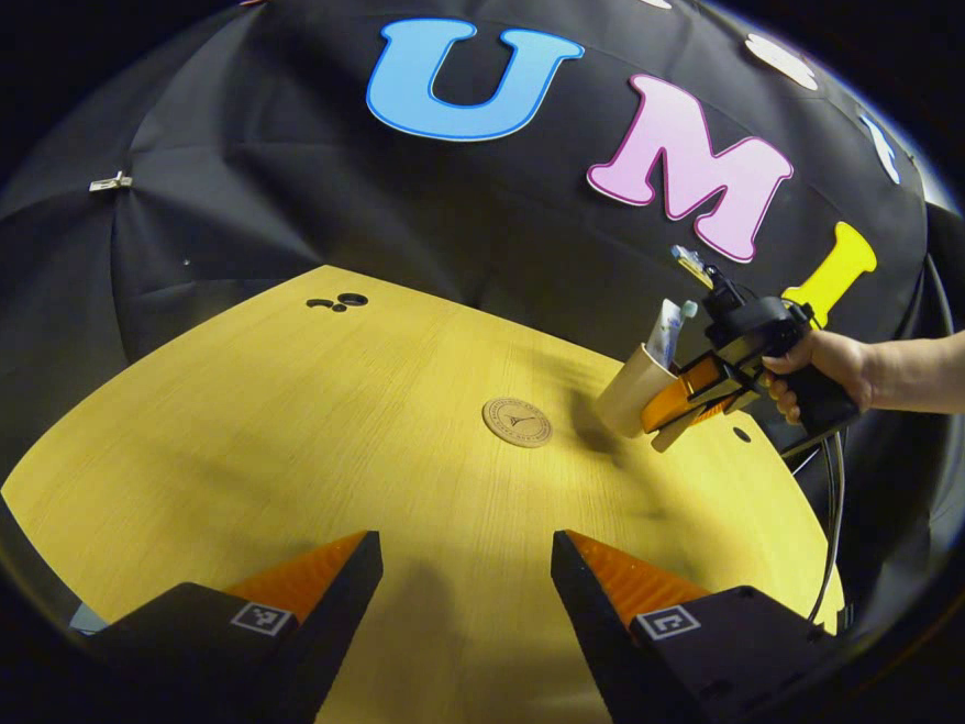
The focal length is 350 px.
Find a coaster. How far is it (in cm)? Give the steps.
Location: (513, 418)
Opposite edges: (484, 405), (549, 438)
Size in the image = sqrt((549 - 484)**2 + (438 - 405)**2) = 73 px
Real size ~ 8.8 cm
Distance = focal length * real size / size in the image = 350 * 8.8 / 73 = 42.2 cm
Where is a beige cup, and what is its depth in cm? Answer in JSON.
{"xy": [641, 379], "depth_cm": 35.7}
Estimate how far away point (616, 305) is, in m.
0.606
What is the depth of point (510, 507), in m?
0.296
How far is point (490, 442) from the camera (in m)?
0.365
